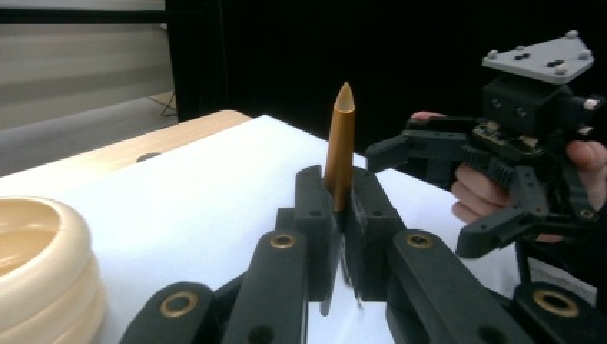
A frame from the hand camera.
farther from camera (the point at [166, 222] vs the point at [392, 261]):
The point at [166, 222].
depth order the point at [156, 86] vs the point at [451, 242] - farther:
The point at [156, 86].
farther from viewpoint the point at [40, 273] vs the point at [93, 171]:
The point at [93, 171].
camera depth of the point at [309, 198]:
8.4 cm.
the point at [392, 261] ↔ the point at [93, 171] distance:
48.4 cm.
